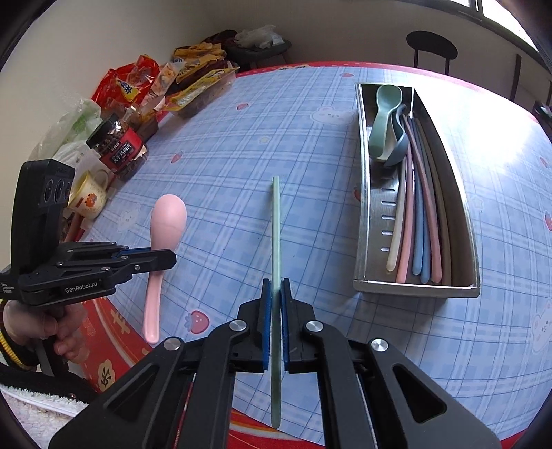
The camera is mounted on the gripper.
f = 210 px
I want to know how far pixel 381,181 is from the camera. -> 196 mm.
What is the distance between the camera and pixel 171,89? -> 684 mm.
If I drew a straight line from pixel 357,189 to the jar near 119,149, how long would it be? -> 440 mm.
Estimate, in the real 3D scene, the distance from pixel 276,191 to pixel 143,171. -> 338 mm.
